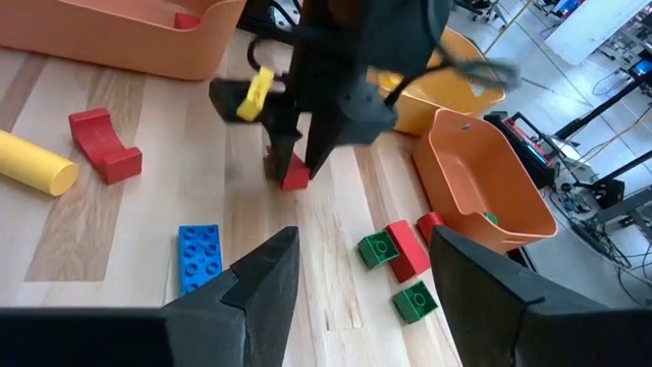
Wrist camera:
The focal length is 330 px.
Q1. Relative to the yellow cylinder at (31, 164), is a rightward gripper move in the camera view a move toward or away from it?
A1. away from

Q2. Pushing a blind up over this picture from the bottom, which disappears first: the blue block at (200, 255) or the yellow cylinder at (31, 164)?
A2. the blue block

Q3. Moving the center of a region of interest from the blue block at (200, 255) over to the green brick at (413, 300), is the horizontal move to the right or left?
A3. right

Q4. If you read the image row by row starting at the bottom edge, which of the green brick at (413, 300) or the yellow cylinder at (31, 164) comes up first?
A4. the green brick

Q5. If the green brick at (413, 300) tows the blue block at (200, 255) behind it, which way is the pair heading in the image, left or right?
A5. right

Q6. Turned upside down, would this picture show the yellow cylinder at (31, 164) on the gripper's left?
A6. no

